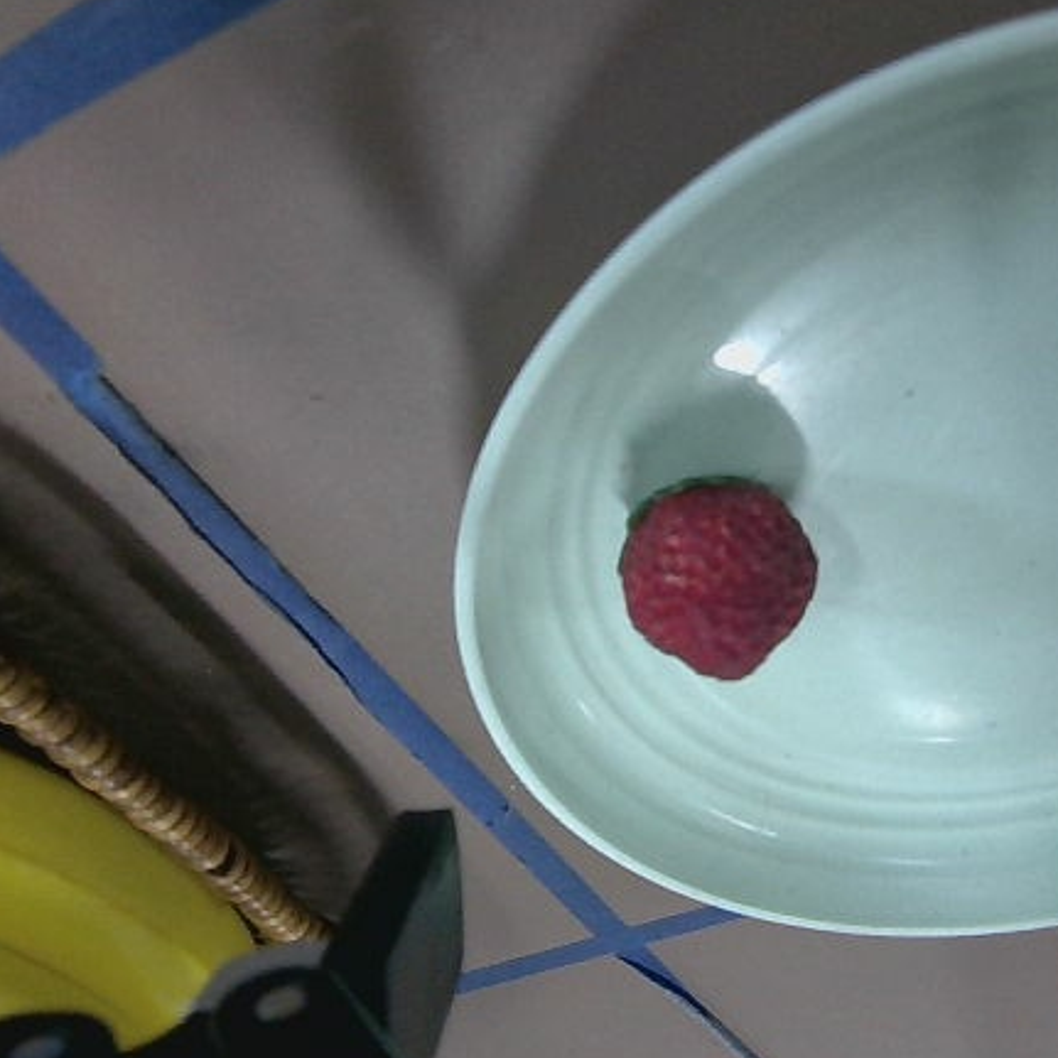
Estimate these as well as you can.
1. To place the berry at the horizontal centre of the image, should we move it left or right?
Left.
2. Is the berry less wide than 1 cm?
No.
